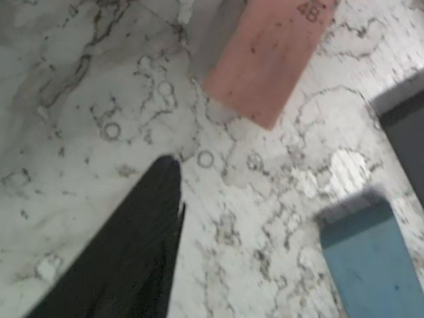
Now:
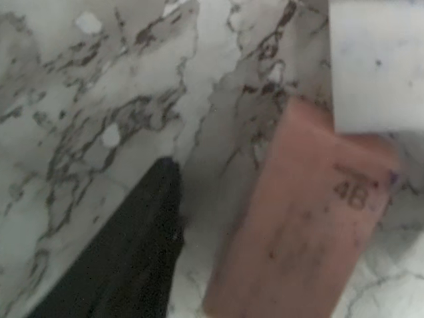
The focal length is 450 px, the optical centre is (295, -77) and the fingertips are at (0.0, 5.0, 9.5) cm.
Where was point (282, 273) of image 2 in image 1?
[259, 63]
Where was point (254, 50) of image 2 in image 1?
out of view
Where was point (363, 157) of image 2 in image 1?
out of view
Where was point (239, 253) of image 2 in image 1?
[231, 49]
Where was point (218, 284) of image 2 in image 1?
[214, 71]
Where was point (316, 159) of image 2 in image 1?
out of view
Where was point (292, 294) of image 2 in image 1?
[265, 78]
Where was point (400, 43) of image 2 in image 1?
out of view
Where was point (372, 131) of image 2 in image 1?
out of view
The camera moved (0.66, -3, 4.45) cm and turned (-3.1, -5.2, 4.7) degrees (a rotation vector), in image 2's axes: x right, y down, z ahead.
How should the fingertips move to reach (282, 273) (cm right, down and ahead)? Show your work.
In image 1: (259, 63)
Lens distortion: small
Without the rotation = (259, 63) rotated by (3.1, 5.2, -4.7) degrees = (311, 37)
Parallax in y = 37 - 273 = -236 px
Pixels from centre = 37 - (-77) = 114 px
Depth = (focal length · move down - pixels from centre · move ahead) / parallax = (450 · (-3) - 114 · 4.45) / (-236) = (-1350 - 507.3) / (-236) = -1857.3 / (-236) = 7.9 cm
Right of the camera ≈ -0.2 cm
Down from the camera ≈ 5.7 cm
From the fingertips = (right, down, depth) - fingertips = (-0.2, 5.7, 7.9) - (0.0, 5.0, 9.5) = (-0.2, 0.7, -1.6) cm
Between the fingers? yes
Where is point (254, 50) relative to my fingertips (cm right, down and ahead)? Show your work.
In image 1: out of view, so can't triangulate
Depth ≈ 8.7 cm
Right of the camera ≈ -0.8 cm
Down from the camera ≈ 2.3 cm
From the fingertips = (right, down, depth) - fingertips = (-0.8, 2.3, 8.7) - (0.0, 5.0, 9.5) = (-0.8, -2.7, -0.8) cm
Between the fingers? no
